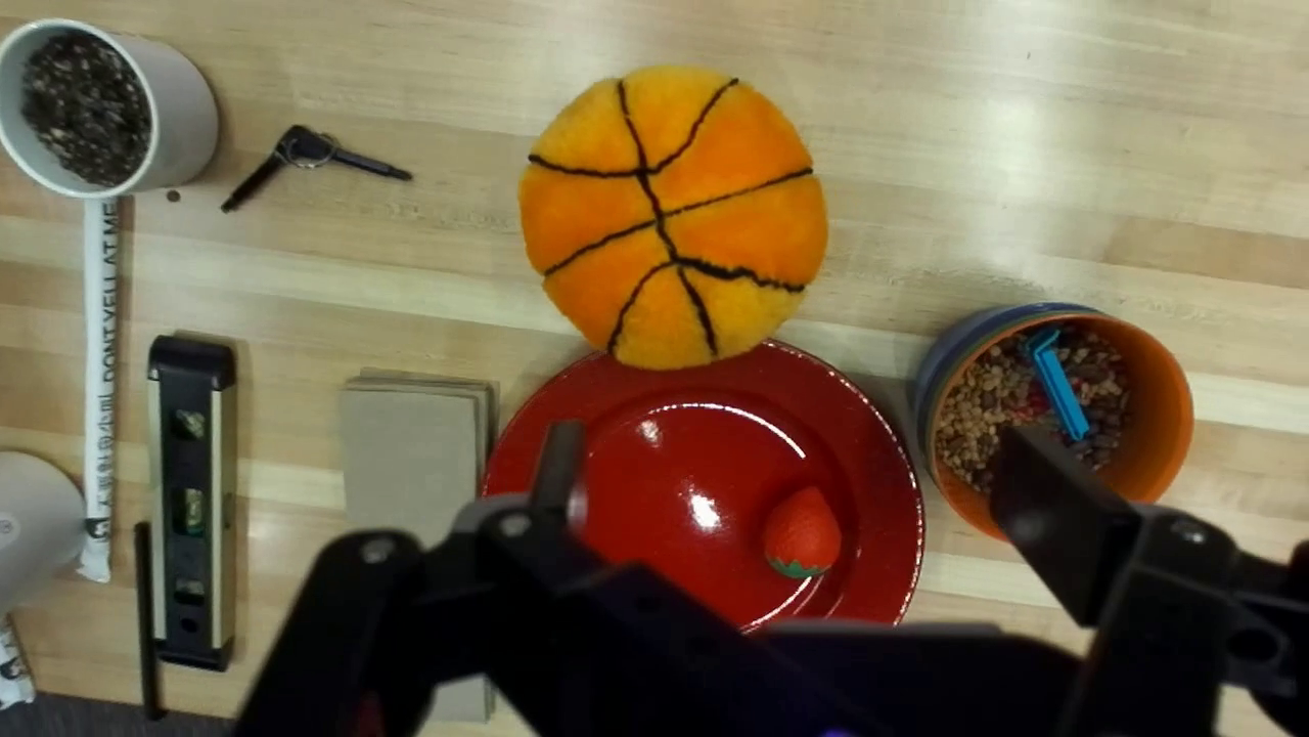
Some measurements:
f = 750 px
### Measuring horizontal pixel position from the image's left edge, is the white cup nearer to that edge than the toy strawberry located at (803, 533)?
yes

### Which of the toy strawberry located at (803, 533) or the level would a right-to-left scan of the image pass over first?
the toy strawberry

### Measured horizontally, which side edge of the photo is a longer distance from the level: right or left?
right

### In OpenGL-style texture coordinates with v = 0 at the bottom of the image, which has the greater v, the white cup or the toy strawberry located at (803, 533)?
the white cup

